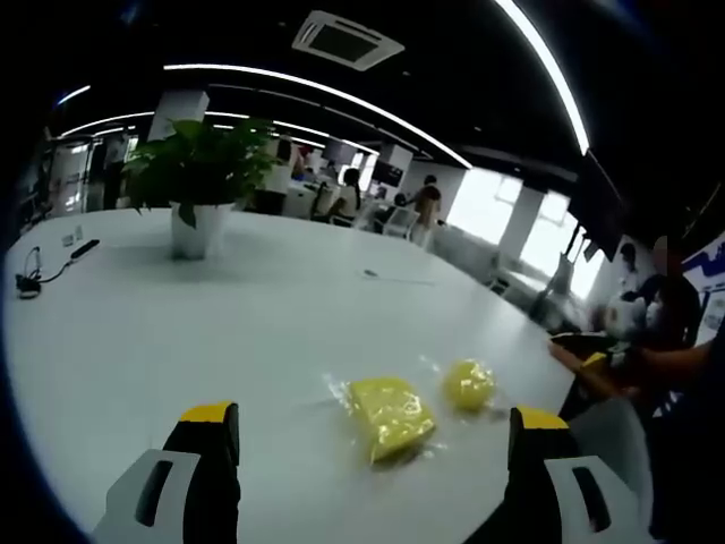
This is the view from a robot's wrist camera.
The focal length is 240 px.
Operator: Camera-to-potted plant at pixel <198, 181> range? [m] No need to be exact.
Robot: The camera is 0.33 m from the potted plant at pixel <198, 181>.
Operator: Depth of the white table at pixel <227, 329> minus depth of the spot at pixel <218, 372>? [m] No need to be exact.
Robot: By about 0.07 m.
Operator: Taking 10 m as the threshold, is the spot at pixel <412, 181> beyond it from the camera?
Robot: No
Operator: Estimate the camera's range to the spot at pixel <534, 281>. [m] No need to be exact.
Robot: It's 2.63 m away.
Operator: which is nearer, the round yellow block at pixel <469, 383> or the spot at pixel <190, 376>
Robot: The spot at pixel <190, 376>.
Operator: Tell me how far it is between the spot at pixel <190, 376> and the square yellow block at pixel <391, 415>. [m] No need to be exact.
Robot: Around 0.23 m, point to point.
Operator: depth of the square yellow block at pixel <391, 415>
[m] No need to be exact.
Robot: It's about 0.22 m away.
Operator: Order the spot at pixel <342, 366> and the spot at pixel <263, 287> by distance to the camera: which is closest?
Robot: The spot at pixel <342, 366> is the nearer one.
